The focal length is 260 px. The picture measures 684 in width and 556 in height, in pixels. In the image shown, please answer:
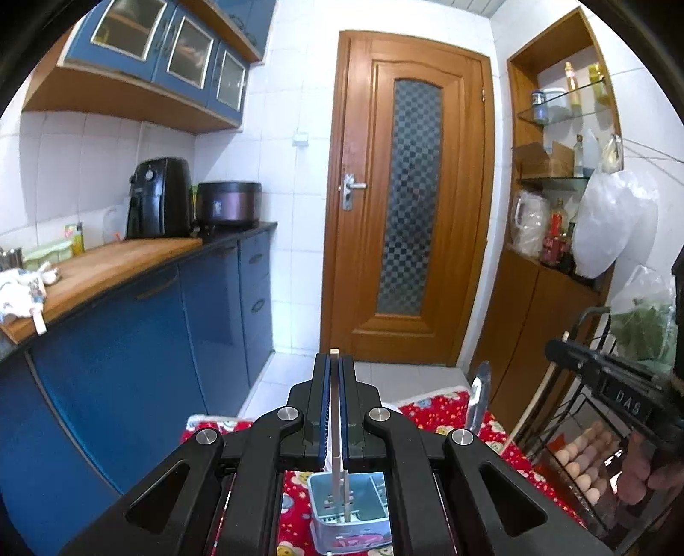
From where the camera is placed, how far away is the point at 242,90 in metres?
1.03

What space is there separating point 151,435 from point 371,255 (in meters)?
1.21

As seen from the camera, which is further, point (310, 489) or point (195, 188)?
point (195, 188)

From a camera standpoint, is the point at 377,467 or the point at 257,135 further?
the point at 257,135

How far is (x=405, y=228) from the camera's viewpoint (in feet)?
4.21

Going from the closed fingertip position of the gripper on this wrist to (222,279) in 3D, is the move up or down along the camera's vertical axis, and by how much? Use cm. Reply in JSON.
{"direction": "up", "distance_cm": 8.4}

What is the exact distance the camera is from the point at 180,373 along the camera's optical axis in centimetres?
62.9

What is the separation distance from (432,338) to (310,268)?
0.81 meters

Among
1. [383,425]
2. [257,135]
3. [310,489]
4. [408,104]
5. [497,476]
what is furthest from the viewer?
[257,135]

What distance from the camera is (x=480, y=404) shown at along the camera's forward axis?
0.24 metres

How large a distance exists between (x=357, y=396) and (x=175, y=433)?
77.1 centimetres

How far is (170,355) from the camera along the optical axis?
1.928 ft

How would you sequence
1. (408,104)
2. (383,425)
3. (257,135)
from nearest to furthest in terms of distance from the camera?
(383,425), (408,104), (257,135)

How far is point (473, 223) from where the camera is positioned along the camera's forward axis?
1237mm

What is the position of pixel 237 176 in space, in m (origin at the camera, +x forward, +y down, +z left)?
(1.256, -0.631, 0.538)

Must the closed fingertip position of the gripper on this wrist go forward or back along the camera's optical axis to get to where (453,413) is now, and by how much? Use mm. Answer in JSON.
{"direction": "forward", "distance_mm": 317}

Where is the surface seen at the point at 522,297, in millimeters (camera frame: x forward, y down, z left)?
(939, 17, -802)

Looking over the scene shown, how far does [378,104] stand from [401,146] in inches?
10.08

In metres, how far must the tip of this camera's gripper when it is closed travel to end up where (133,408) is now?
0.59

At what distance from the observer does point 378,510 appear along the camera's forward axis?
207 mm

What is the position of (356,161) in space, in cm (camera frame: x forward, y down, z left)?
(117.5, -64.0, -9.5)

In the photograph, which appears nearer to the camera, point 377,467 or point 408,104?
point 377,467

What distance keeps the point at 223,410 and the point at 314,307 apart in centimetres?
76.3

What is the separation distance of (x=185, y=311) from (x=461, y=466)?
0.76 m

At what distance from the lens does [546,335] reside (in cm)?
75.3

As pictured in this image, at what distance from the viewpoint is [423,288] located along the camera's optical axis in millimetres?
1388

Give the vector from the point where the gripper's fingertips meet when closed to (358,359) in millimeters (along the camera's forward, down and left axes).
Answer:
(1421, 364, -132)
